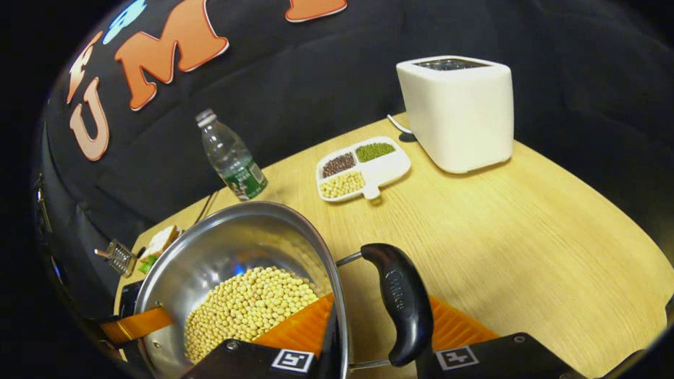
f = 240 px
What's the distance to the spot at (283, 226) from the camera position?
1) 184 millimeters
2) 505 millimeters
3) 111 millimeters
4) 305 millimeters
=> 1
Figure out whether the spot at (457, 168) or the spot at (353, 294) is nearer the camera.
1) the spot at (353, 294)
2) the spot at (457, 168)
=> 1
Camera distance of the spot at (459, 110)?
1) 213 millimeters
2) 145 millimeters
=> 1
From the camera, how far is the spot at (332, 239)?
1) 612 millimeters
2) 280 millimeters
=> 2
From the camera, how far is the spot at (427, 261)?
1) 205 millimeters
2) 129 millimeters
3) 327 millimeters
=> 1
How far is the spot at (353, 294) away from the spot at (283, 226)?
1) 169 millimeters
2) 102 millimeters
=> 2
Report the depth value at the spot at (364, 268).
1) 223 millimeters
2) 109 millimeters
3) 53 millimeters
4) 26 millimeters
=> 1
